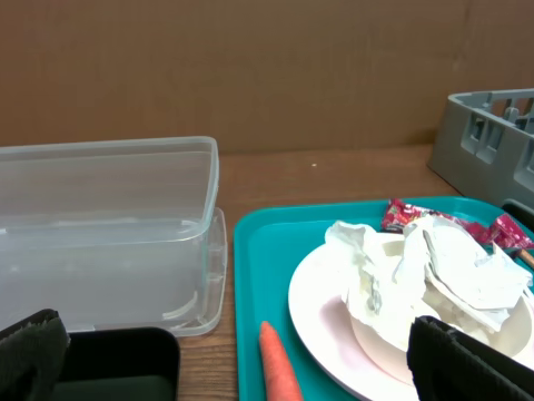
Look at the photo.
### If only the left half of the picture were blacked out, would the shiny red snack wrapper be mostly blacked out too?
no

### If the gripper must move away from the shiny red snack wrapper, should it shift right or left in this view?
left

